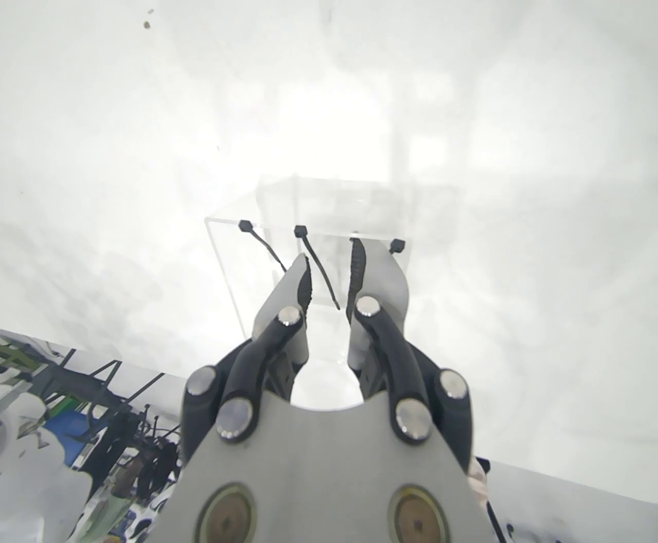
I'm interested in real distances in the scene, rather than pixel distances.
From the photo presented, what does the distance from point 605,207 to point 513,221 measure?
0.114 feet

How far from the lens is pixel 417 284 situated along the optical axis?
0.496 ft

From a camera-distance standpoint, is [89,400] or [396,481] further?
[89,400]

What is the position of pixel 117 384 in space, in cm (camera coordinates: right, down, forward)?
(-279.1, 159.3, 283.2)

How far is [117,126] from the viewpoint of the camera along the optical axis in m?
0.13

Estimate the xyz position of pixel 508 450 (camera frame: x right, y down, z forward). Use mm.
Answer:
(163, 191, 225)

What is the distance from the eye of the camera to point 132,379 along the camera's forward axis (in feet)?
8.65

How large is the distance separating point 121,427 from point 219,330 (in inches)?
161.96

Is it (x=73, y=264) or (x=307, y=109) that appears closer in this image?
(x=307, y=109)

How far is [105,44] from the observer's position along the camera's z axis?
0.359 ft

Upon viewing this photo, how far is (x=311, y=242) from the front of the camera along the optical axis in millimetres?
151

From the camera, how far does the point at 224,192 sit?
145 millimetres

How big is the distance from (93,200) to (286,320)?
0.20m

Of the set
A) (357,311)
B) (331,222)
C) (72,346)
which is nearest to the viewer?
(357,311)

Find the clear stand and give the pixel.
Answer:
(232, 267)

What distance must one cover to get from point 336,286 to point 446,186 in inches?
3.83

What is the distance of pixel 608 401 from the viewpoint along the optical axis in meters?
0.16

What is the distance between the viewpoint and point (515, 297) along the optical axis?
139 millimetres
